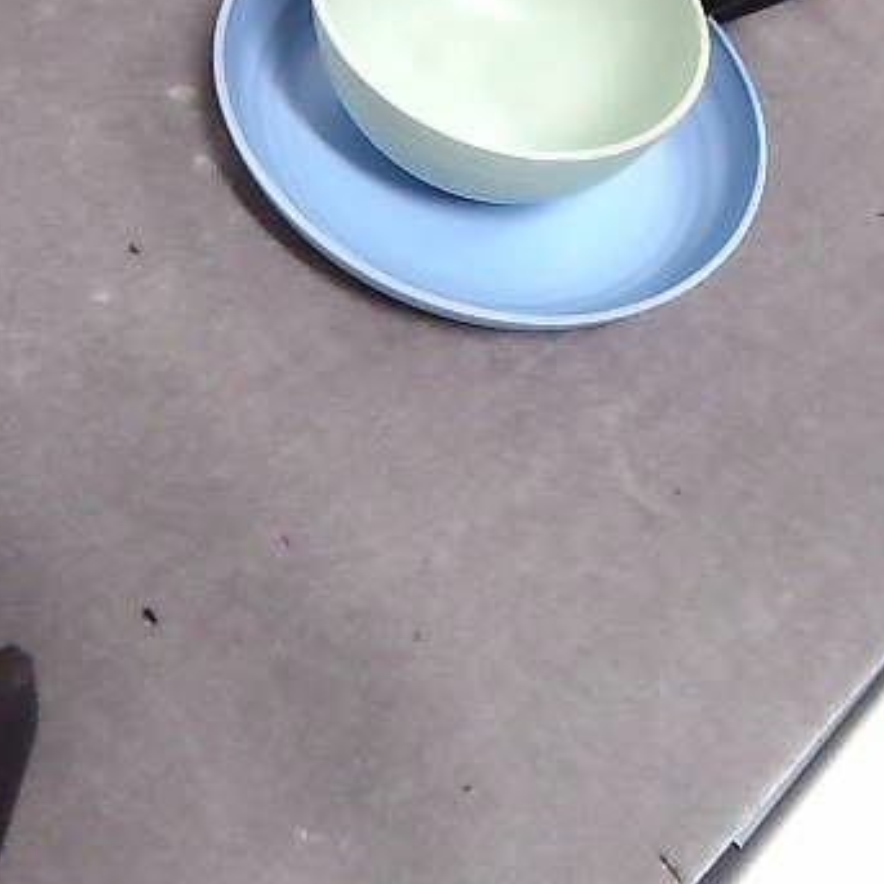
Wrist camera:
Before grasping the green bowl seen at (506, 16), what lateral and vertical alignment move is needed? Right: 0.012 meters and up: 0.049 meters.
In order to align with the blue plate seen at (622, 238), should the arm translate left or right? Right.
